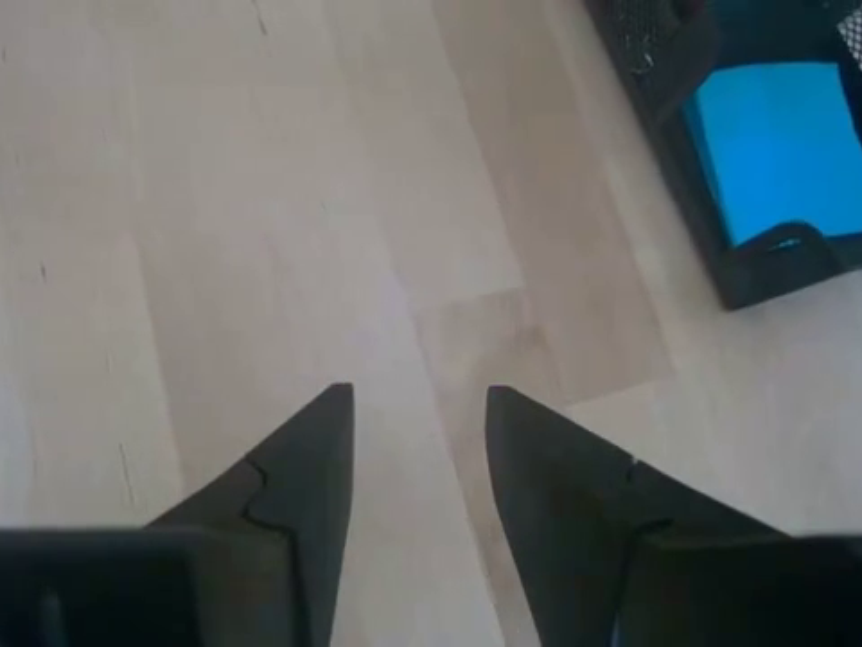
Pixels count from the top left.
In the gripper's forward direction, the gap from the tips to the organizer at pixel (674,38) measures 0.143 metres.
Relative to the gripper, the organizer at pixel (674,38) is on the right.
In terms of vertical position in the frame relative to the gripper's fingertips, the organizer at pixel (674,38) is further up.
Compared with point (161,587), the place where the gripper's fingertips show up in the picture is higher.
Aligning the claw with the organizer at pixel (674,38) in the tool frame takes 0.102 metres right and 0.079 metres up.
